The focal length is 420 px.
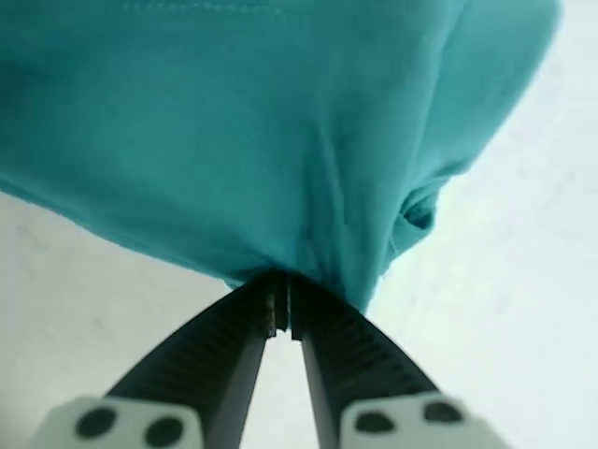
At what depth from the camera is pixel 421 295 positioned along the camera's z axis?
0.138m

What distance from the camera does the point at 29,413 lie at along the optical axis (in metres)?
0.178

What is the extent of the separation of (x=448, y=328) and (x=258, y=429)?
88mm

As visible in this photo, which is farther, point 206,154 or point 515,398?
point 515,398

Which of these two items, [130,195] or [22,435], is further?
[22,435]

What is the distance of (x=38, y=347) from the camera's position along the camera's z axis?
0.518 feet

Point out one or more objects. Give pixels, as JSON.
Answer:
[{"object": "teal shirt", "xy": [244, 131]}]

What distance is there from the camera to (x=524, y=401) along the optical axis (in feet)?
0.522

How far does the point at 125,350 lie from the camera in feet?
0.511

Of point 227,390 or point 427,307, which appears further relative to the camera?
point 427,307

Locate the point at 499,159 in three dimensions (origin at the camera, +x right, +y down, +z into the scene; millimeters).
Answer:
(52, -18, 116)

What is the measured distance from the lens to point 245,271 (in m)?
0.134

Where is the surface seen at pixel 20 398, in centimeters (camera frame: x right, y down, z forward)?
(-11.9, 7.2, 17.3)

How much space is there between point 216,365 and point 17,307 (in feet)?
0.336

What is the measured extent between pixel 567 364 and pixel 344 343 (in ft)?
0.333

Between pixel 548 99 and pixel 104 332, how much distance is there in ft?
0.519

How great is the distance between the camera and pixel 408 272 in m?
0.134

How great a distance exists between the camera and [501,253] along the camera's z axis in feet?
0.425
